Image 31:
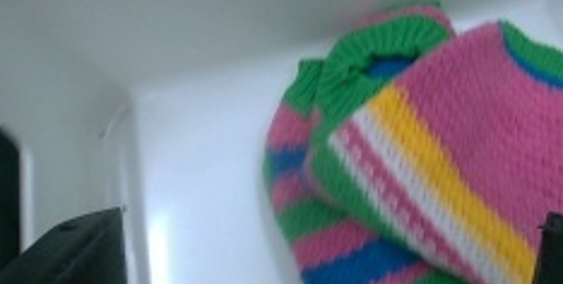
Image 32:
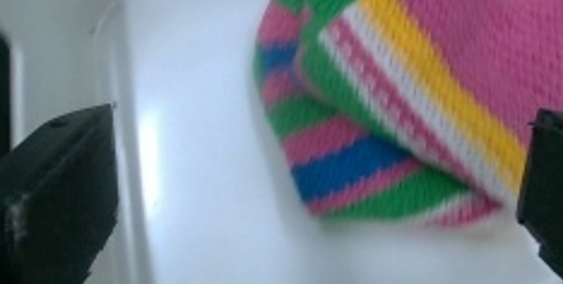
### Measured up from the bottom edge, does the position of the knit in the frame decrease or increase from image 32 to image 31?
decrease

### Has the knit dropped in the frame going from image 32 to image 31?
yes

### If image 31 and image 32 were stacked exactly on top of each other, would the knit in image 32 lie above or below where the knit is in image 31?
above

